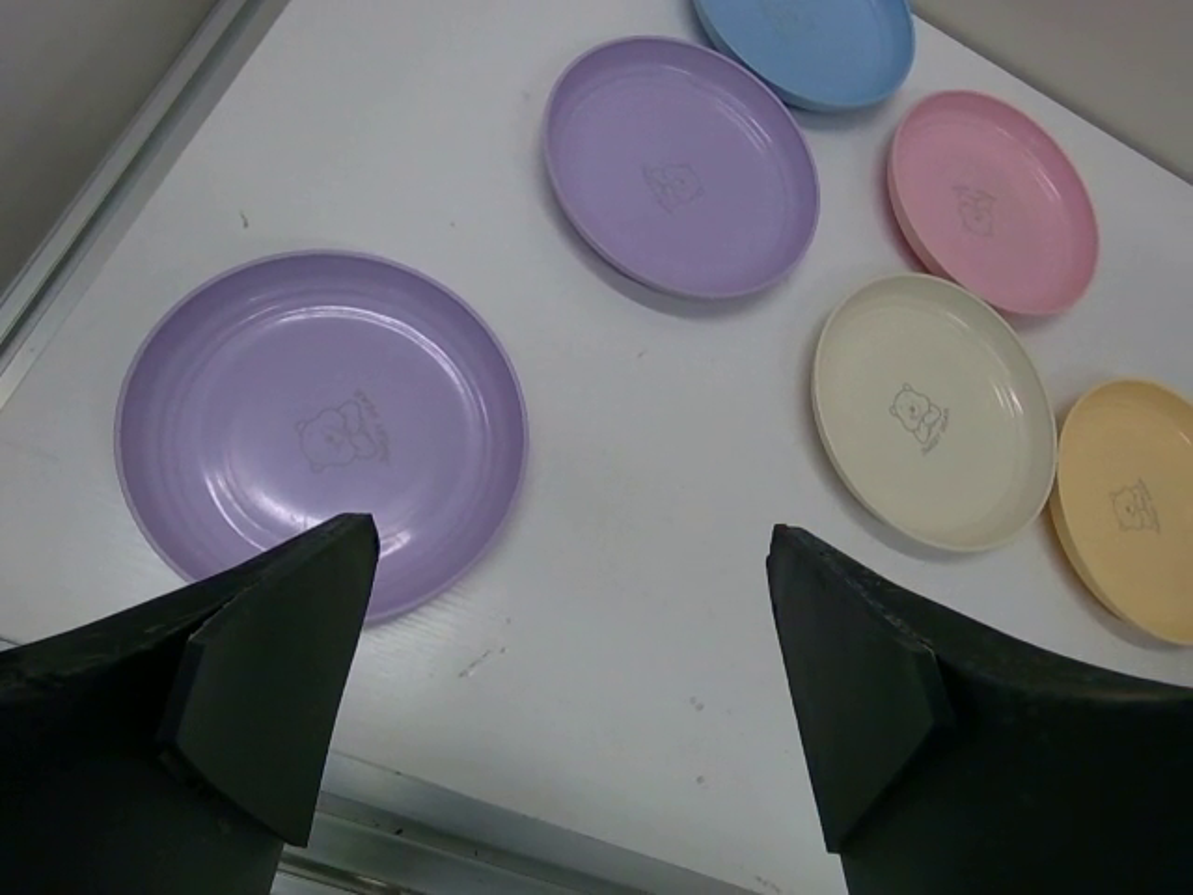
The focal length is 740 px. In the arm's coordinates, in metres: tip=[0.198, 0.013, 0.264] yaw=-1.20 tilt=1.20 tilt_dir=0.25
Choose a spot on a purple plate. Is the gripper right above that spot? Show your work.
Purple plate: pixel (317, 386)
Going straight down, the gripper lands at: (435, 624)
Error right in the image ≈ -0.073 m
Error up in the image ≈ 0.123 m
Image right, in the arm's axes = (cos(yaw), sin(yaw)) = (cos(-1.20), sin(-1.20)) = (0.362, -0.932)
Image up, in the arm's axes = (-sin(yaw), cos(yaw)) = (0.932, 0.362)
Move = error right * image right + error up * image up = -0.073 * (0.362, -0.932) + 0.123 * (0.932, 0.362) = (0.088, 0.113) m
Goal = tip + move = (0.198, 0.013) + (0.088, 0.113) = (0.286, 0.126) m
Length of the move = sqrt(0.088^2 + 0.113^2) = 0.143 m
Lined up (within 0.02 m)? 0.143 >= 0.02, so no
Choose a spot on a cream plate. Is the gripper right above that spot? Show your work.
Cream plate: pixel (934, 414)
Going straight down, the gripper lands at: (435, 624)
Error right in the image ≈ 0.335 m
Error up in the image ≈ 0.154 m
Image right, in the arm's axes = (cos(yaw), sin(yaw)) = (cos(-1.20), sin(-1.20)) = (0.362, -0.932)
Image up, in the arm's axes = (-sin(yaw), cos(yaw)) = (0.932, 0.362)
Move = error right * image right + error up * image up = 0.335 * (0.362, -0.932) + 0.154 * (0.932, 0.362) = (0.265, -0.256) m
Goal = tip + move = (0.198, 0.013) + (0.265, -0.256) = (0.463, -0.243) m
Length of the move = sqrt(0.265^2 + (-0.256)^2) = 0.368 m
Lined up (within 0.02 m)? 0.368 >= 0.02, so no
